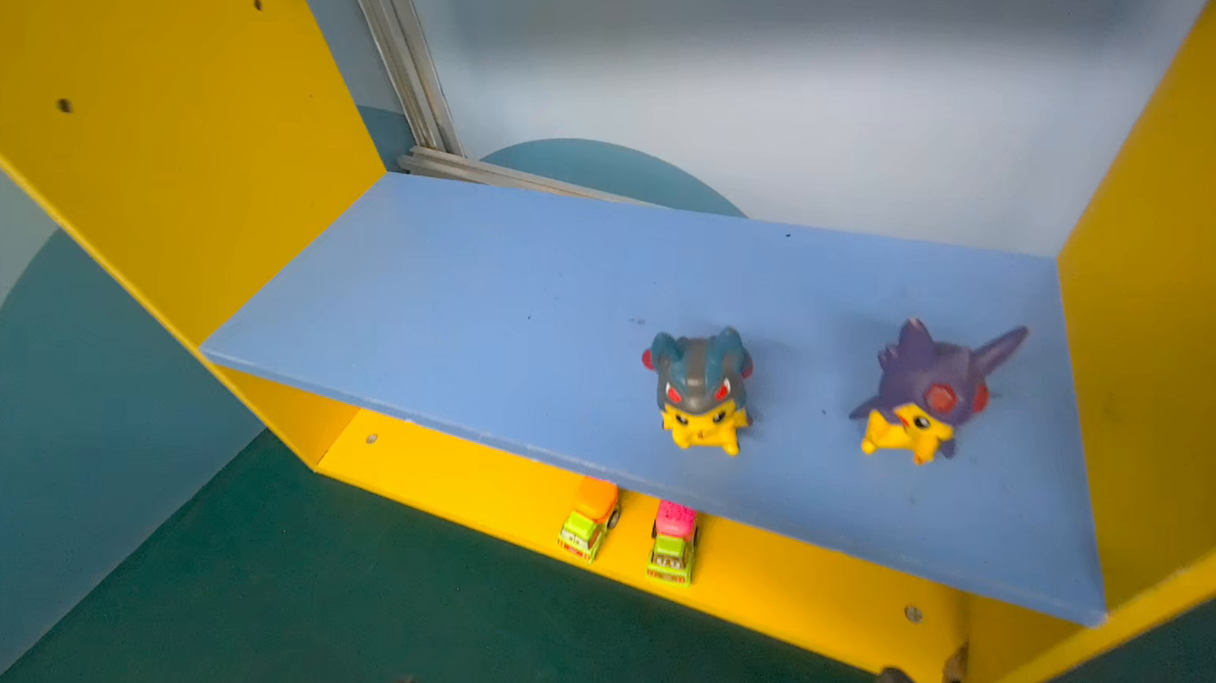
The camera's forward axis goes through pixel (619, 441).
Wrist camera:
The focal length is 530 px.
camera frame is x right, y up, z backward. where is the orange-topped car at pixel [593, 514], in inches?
(-0.9, -2.6, -14.2)
